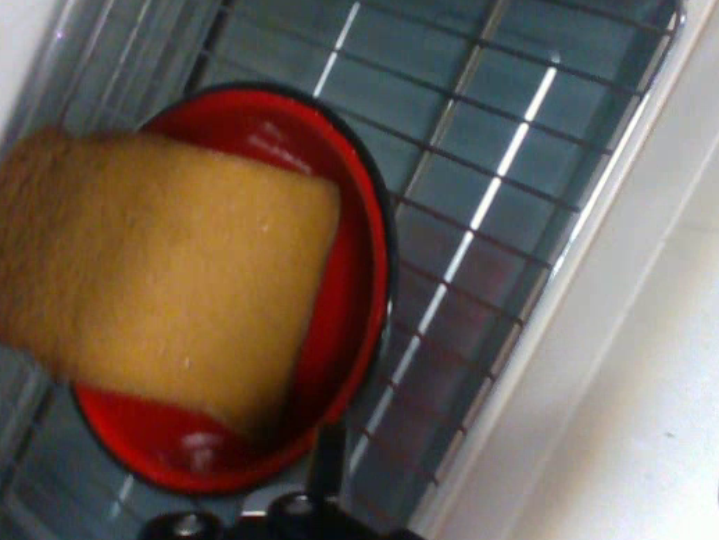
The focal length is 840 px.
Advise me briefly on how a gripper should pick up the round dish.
Pinch its rim gently

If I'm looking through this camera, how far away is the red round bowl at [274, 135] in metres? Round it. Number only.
0.36

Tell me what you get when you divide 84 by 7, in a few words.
Twelve

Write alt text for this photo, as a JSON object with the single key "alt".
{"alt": "A tan, sponge-like block over a red bowl with a dark rim, in a metal wire rack"}

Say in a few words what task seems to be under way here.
Possibly washing or racking dishes

